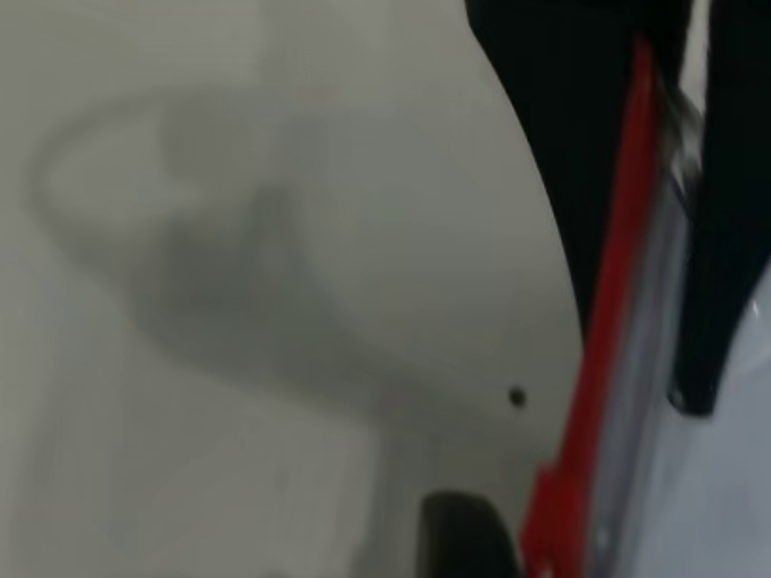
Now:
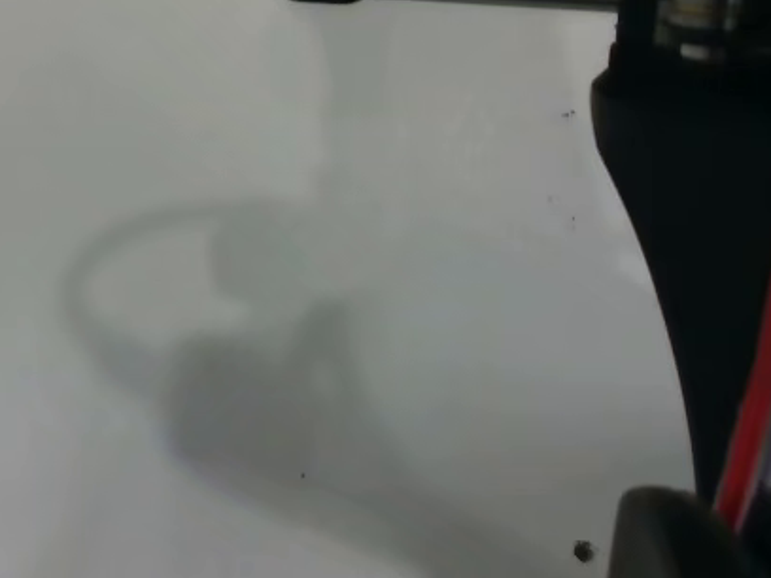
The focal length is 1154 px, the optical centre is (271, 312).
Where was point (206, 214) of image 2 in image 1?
[155, 104]
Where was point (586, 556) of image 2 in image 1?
[520, 400]
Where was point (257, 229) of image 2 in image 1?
[205, 116]
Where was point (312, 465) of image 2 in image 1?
[266, 335]
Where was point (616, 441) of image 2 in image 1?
[546, 296]
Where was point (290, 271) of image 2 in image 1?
[237, 155]
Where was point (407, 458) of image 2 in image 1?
[353, 323]
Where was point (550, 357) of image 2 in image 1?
[484, 223]
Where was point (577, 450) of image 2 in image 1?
[510, 307]
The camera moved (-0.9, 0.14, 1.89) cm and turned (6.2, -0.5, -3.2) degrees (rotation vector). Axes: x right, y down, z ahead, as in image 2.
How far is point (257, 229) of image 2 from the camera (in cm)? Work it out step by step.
Same point in image 1: (205, 116)
Lens distortion: small
Without the rotation = (205, 116) rotated by (-6.2, 0.5, 3.2) degrees = (223, 240)
Shift in x = 223 - 257 = -34 px
Pixels from centre = 223 - 271 = -48 px
Depth = (focal length * move right - pixels from centre * move ahead) / shift = (1154 * (-0.9) - (-48) * 1.89) / (-34) = (-1038.6 - (-90.72)) / (-34) = -947.88 / (-34) = 27.9 cm
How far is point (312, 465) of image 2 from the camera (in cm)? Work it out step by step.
Same point in image 1: (266, 335)
Lens distortion: small
Without the rotation = (266, 335) rotated by (-6.2, 0.5, 3.2) degrees = (271, 461)
Shift in x = 271 - 312 = -41 px
Pixels from centre = 271 - 271 = 0 px
Depth = (focal length * move right - pixels from centre * move ahead) / shift = (1154 * (-0.9) - 0 * 1.89) / (-41) = (-1038.6 - 0) / (-41) = -1038.6 / (-41) = 25.3 cm
